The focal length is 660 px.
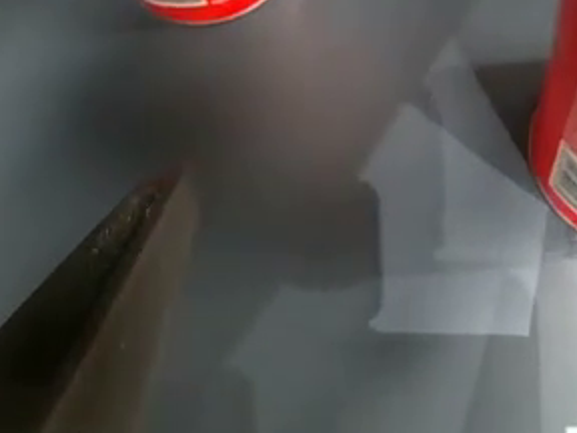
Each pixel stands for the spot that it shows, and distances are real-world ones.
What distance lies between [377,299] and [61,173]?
0.12 metres

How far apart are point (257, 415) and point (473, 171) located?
0.10 meters

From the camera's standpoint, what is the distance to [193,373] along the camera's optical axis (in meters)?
0.21

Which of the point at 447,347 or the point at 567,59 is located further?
the point at 447,347

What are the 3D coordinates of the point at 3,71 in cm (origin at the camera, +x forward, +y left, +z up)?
(25.8, 10.1, 5.3)

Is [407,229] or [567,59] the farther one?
[407,229]

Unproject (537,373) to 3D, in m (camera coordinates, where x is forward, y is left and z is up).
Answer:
(0.183, -0.073, -0.046)

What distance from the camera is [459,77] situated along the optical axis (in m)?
0.22

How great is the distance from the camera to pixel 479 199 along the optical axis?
202 millimetres

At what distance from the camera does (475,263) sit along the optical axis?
197 millimetres

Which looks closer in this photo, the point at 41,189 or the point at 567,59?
the point at 567,59

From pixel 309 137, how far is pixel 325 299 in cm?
5.5

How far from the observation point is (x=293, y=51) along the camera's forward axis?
23.4cm

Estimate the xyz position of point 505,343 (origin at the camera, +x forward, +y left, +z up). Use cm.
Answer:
(18.8, -6.5, -3.8)

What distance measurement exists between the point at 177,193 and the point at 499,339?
11.5 centimetres

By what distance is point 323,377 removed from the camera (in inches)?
7.82

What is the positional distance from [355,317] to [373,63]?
8.7 centimetres

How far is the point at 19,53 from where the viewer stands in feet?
0.85

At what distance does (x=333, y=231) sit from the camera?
0.21 m

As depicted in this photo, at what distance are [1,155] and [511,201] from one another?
17.6cm

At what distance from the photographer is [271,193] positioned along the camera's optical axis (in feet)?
0.72
